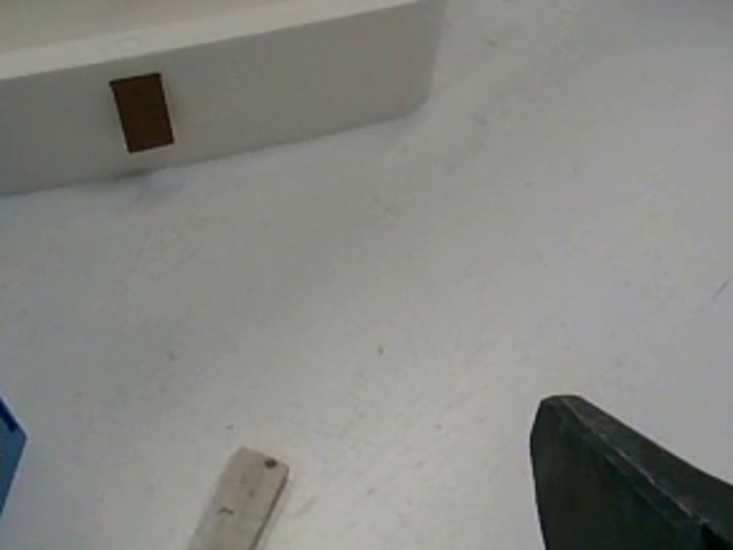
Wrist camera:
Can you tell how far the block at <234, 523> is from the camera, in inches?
14.2 in
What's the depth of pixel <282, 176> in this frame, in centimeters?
44.6 cm
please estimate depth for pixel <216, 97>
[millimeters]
412 mm
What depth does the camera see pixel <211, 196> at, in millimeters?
438 mm
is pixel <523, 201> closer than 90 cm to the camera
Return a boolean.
true
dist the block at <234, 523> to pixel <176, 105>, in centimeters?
17.1 cm
